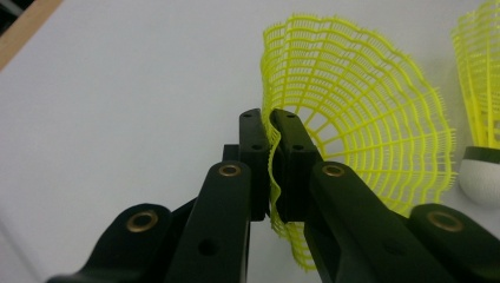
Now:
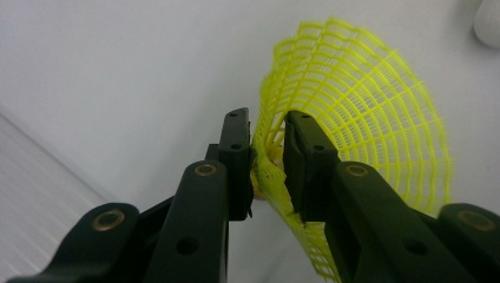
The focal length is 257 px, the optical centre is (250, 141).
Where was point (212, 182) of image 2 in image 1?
on the gripper
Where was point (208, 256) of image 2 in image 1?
on the gripper
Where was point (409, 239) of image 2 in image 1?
on the gripper
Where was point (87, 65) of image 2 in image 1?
[105, 197]
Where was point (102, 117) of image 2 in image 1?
hidden
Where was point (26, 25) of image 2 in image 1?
[63, 159]
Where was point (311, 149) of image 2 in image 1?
on the gripper
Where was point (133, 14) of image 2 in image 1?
[151, 154]
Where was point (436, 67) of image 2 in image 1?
hidden
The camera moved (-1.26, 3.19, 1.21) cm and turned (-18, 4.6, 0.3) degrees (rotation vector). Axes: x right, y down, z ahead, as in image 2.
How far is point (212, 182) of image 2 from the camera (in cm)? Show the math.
Match in image 1: it moves with the camera, so can't triangulate
Depth by eye ~ 7.1 cm
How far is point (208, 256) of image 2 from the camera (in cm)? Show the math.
Match in image 1: it moves with the camera, so can't triangulate
Depth by eye ~ 4.9 cm
